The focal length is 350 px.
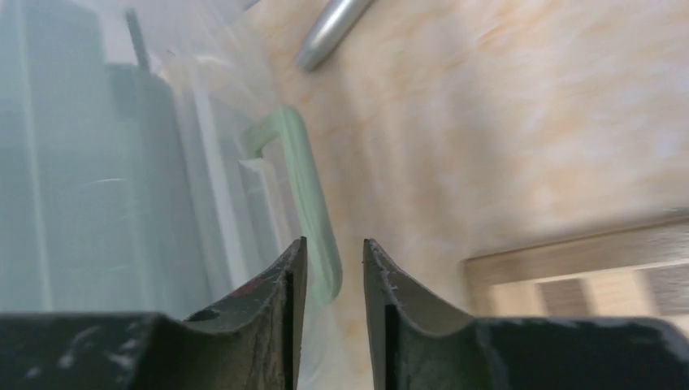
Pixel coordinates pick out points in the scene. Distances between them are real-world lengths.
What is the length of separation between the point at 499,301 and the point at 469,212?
7.8cm

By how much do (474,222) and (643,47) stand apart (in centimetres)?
17.1

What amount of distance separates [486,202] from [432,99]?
108mm

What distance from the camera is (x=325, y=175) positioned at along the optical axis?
1.323ft

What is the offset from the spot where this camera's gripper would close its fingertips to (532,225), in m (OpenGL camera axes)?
(0.155, -0.002, -0.131)

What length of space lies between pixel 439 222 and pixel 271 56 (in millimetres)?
302

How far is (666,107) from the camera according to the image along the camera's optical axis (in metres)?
0.235

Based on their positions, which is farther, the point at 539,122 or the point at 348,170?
the point at 348,170

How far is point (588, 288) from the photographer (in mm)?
239

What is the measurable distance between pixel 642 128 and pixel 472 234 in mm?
141

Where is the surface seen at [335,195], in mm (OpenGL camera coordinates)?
(-11, 2, -395)

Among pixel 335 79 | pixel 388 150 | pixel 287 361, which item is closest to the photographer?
pixel 287 361

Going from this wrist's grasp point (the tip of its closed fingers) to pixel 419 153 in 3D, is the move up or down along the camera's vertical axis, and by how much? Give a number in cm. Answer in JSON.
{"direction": "up", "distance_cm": 6.3}

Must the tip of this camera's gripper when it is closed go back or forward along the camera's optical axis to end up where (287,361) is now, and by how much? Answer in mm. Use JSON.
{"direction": "back", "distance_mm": 66}

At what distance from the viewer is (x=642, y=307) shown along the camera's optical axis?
0.731 feet

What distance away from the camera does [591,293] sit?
9.39 inches

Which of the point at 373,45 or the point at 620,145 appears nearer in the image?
the point at 620,145

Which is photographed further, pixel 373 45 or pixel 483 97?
pixel 373 45

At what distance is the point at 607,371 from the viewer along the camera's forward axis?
0.102 feet

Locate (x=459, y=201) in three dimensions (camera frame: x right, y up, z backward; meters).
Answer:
(0.102, -0.003, -0.314)

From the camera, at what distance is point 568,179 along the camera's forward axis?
0.266 meters

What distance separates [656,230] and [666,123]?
7.4cm

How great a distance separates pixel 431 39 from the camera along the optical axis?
12.99 inches

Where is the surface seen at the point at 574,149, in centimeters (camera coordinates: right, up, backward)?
(17.5, 3.6, -26.4)

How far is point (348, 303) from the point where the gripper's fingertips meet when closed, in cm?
25.4

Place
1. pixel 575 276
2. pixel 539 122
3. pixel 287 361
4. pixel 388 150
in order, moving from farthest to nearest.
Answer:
pixel 388 150
pixel 539 122
pixel 575 276
pixel 287 361

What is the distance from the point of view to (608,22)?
253 mm
